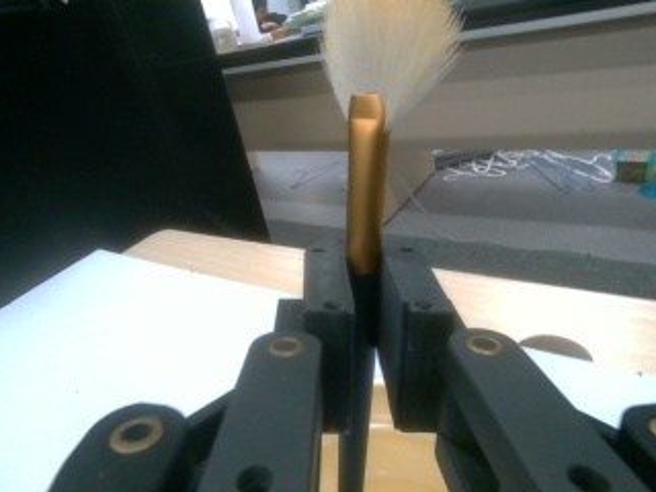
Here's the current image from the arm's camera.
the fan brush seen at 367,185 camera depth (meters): 0.095
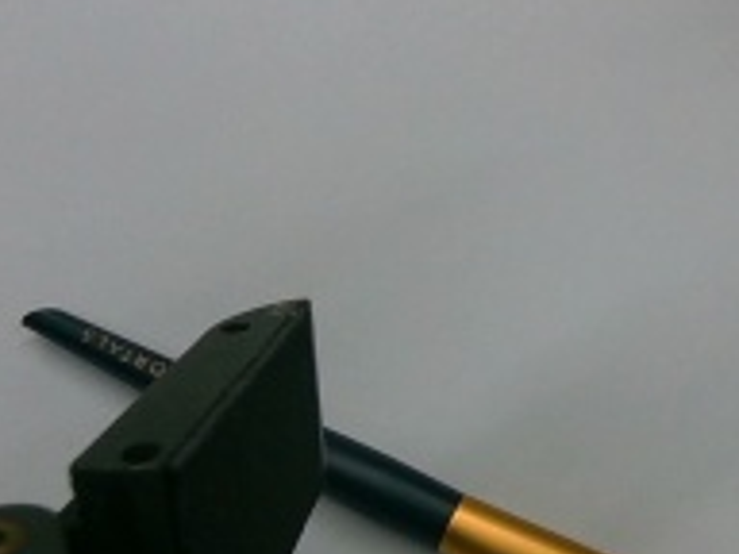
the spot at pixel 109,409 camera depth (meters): 0.189
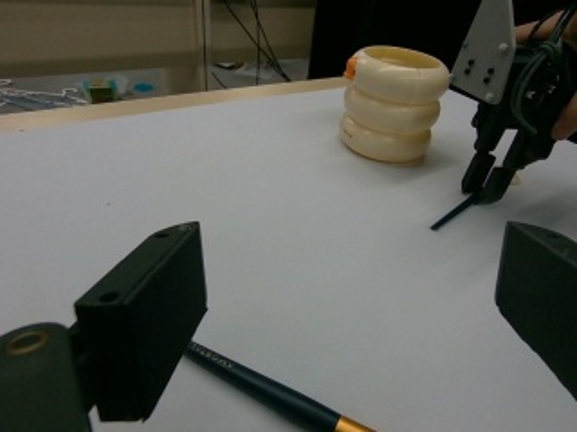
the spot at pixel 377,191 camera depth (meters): 0.364
